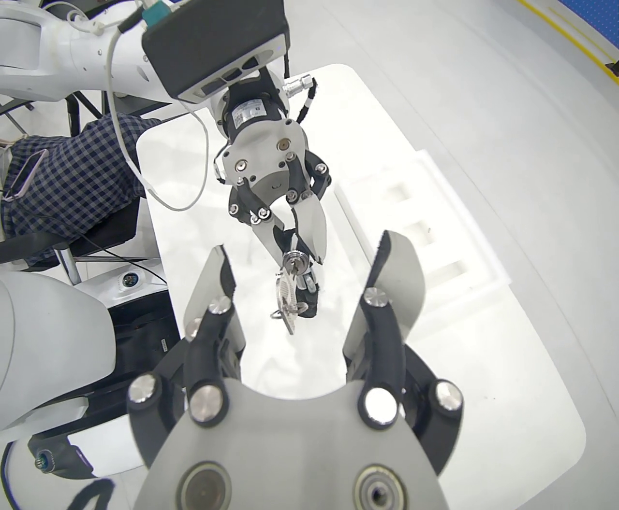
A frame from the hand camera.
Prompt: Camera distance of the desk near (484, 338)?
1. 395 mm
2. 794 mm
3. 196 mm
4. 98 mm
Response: 1.

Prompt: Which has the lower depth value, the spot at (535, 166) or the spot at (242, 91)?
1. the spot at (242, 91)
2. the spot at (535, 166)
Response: 1.

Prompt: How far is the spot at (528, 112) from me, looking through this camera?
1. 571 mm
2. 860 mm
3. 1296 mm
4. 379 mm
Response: 3.

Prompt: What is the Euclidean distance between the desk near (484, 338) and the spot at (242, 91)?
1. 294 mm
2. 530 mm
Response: 2.

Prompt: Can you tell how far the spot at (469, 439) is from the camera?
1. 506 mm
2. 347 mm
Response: 2.

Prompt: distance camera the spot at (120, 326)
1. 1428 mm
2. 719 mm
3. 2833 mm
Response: 2.

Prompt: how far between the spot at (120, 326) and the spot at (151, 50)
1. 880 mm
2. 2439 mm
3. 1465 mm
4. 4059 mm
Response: 1.

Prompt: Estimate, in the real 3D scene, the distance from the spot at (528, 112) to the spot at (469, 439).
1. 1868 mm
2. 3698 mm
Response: 1.

